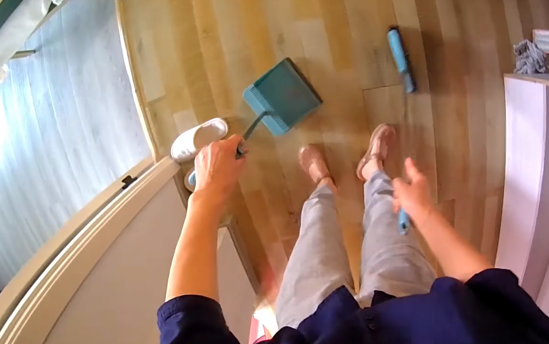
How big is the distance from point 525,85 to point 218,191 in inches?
48.40

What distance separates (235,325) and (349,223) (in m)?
0.711

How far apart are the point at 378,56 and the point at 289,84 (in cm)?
36.9

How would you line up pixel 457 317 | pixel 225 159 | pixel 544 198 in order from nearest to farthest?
pixel 457 317 → pixel 225 159 → pixel 544 198

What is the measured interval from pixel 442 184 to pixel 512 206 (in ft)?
1.503

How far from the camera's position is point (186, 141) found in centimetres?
116.0

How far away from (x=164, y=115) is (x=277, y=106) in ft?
1.640

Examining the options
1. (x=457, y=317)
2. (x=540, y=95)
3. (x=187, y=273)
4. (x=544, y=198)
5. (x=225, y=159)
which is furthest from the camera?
(x=544, y=198)

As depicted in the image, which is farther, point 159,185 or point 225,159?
point 159,185

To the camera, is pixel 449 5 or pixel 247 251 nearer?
pixel 449 5

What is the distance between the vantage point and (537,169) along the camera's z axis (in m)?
0.880

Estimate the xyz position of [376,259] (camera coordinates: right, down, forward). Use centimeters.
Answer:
(22.2, 19.3, 59.5)

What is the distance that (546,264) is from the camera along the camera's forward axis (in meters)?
0.988

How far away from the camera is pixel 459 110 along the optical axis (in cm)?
108.1

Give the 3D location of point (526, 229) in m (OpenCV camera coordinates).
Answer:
(1.218, 0.256, 1.000)

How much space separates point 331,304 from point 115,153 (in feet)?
4.078

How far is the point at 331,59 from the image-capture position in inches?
41.84

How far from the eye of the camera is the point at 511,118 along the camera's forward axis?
1.003m

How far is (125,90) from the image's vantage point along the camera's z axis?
3.800 ft

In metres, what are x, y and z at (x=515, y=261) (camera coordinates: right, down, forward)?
(1.288, 0.468, 1.115)

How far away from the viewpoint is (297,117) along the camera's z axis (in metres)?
1.090

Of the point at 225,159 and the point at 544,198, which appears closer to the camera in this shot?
the point at 225,159

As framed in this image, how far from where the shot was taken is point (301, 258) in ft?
2.170
